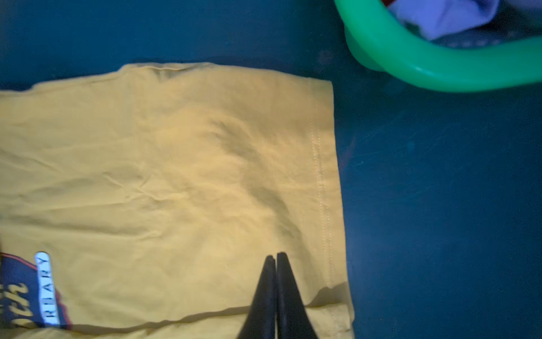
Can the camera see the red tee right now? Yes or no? No.
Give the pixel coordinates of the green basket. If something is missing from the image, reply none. (439, 73)
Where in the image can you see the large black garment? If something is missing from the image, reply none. none
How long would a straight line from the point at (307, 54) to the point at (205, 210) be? Roughly 17.1 cm.
